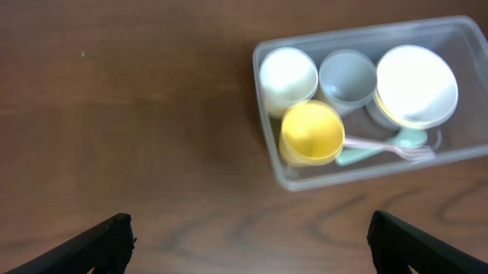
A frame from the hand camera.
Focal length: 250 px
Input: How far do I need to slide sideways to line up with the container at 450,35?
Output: right: 29.3 centimetres
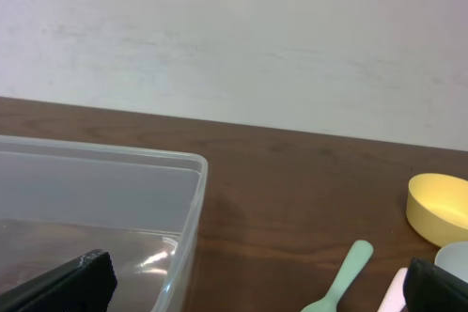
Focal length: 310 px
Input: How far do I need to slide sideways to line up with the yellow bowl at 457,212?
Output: right: 27.5 centimetres
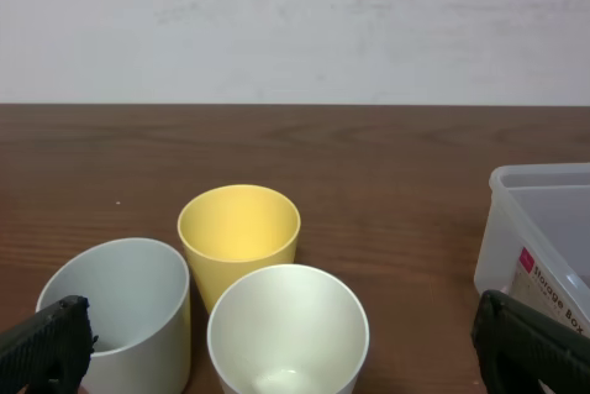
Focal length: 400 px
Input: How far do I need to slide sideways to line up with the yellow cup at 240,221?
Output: left: 2.5 centimetres
